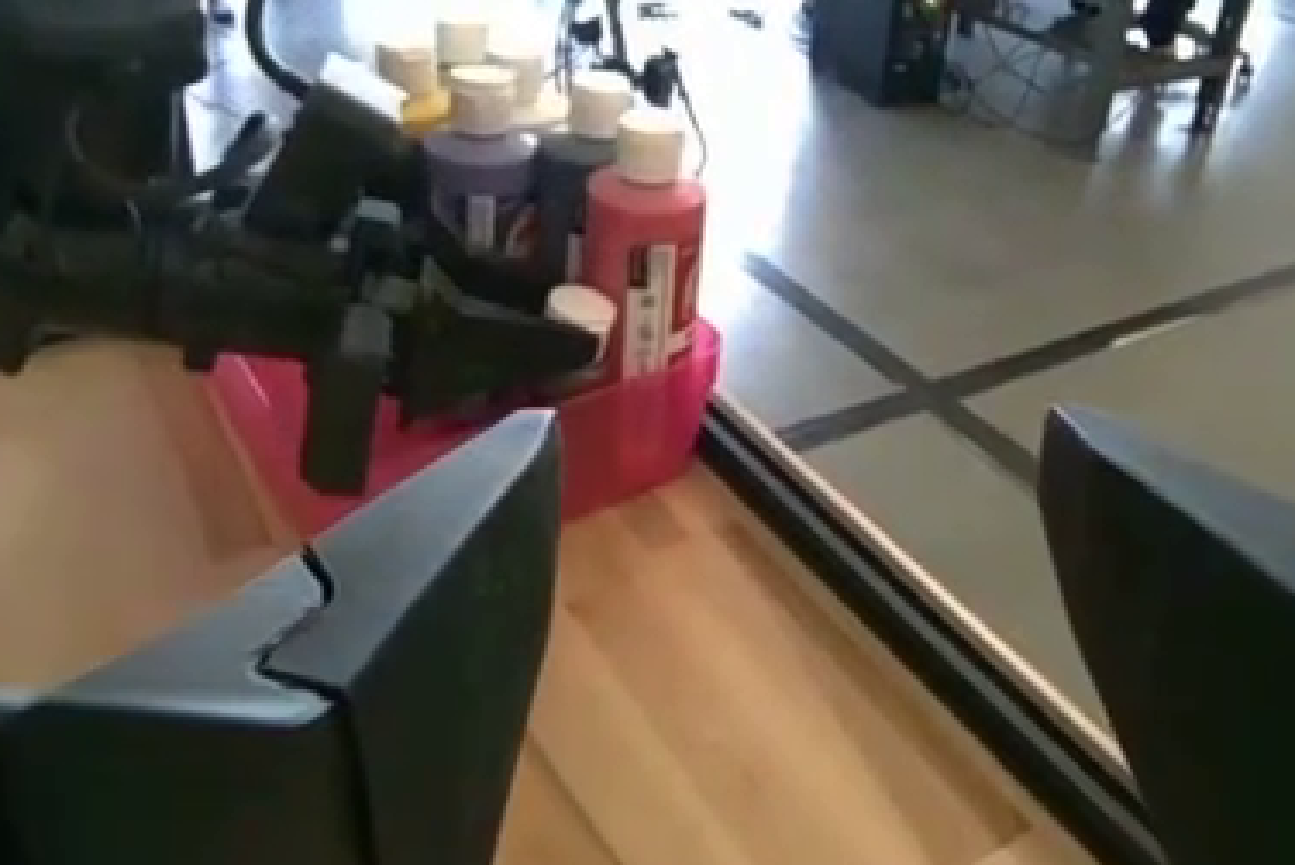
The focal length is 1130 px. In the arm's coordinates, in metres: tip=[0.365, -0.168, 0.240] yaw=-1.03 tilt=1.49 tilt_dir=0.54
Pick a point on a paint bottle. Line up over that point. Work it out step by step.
Paint bottle: at (645, 201)
Where the gripper would land: below the picture
Gap right in the picture ≈ -0.038 m
Gap up in the picture ≈ 0.325 m
Picture right, in the arm's axes = (cos(yaw), sin(yaw)) = (cos(-1.03), sin(-1.03)) = (0.515, -0.857)
Picture up, in the arm's axes = (-sin(yaw), cos(yaw)) = (0.857, 0.515)
Move = gap right × picture right + gap up × picture up = -0.038 × (0.515, -0.857) + 0.325 × (0.857, 0.515) = (0.259, 0.200) m
Target = tip + move = (0.365, -0.168) + (0.259, 0.200) = (0.624, 0.032) m
Length of the move = √(0.259² + 0.200²) = 0.327 m
Lined up before moving (within 0.02 m)? 0.327 ≥ 0.02, so no
